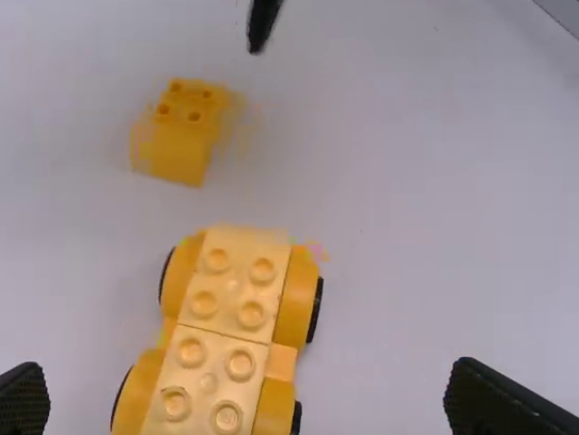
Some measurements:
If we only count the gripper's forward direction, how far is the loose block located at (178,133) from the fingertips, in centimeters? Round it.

13

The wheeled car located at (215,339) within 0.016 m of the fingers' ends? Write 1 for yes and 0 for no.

0

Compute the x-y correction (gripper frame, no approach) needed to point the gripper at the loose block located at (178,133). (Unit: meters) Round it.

0.03 to the left / 0.03 up

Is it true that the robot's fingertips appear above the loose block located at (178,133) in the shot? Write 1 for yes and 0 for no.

0

